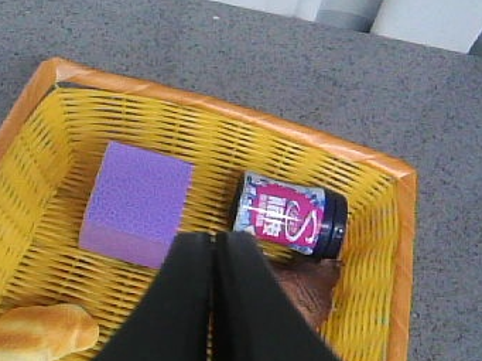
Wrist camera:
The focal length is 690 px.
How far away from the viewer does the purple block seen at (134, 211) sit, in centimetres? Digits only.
44.8
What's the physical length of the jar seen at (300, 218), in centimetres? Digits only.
8.0
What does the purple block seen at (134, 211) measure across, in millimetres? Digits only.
58
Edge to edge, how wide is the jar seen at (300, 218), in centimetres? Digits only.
4.4
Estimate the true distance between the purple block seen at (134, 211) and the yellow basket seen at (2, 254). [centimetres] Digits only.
9.2
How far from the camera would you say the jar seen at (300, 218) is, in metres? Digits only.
0.486
